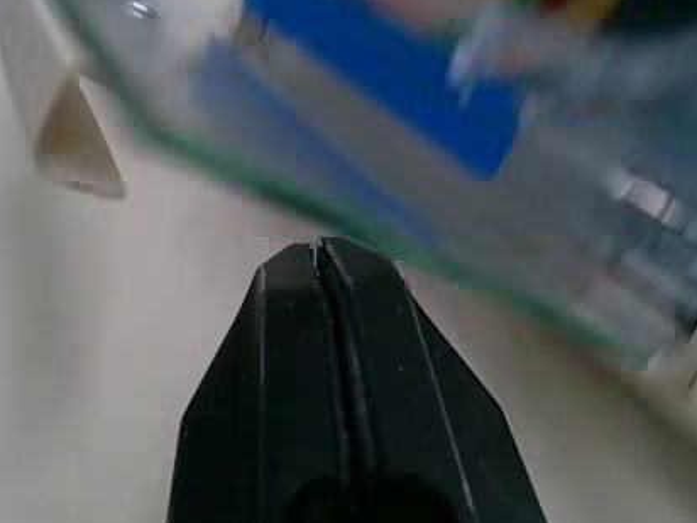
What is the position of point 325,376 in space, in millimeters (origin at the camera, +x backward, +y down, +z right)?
(-65, 11, -2)

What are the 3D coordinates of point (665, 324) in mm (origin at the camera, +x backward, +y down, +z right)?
(-160, 14, 72)

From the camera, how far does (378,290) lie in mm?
74

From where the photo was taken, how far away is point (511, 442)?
64 mm

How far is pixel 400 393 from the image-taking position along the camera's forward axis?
0.209 ft

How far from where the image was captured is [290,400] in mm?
62

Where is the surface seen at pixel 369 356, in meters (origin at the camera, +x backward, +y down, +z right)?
(-0.066, 0.009, 0.002)

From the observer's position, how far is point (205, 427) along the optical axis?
0.062 meters

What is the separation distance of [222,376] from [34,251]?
7.51 inches

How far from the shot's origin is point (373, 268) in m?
0.078

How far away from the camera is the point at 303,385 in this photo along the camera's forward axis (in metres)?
0.064

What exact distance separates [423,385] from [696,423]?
126 millimetres

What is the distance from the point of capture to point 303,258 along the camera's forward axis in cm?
8.4

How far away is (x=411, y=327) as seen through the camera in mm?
71
